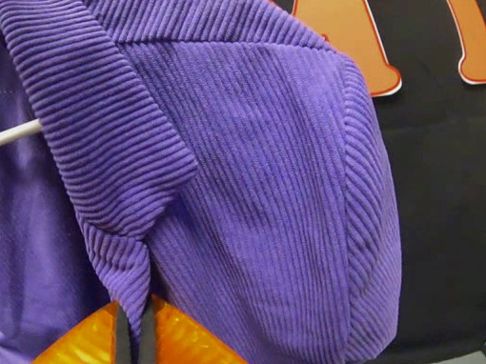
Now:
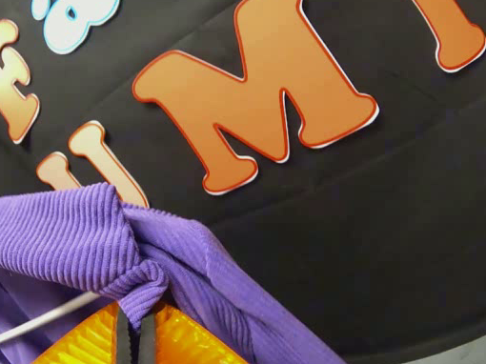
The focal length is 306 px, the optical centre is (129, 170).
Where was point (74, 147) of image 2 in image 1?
hidden
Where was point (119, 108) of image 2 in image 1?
hidden
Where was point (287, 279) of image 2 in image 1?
hidden
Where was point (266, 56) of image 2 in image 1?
[317, 4]
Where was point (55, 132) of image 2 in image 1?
hidden
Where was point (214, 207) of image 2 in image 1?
hidden
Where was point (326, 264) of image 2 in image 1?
hidden
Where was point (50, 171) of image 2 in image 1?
hidden
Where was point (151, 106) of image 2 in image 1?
hidden
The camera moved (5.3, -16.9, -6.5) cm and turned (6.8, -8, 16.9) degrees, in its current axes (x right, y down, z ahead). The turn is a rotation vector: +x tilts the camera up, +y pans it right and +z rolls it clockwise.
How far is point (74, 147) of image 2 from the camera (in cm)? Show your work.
Same point in image 1: hidden, so can't triangulate
Depth by eye ≈ 75.8 cm
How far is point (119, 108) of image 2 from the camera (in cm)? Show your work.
Same point in image 1: hidden, so can't triangulate
Depth by eye ≈ 66.0 cm
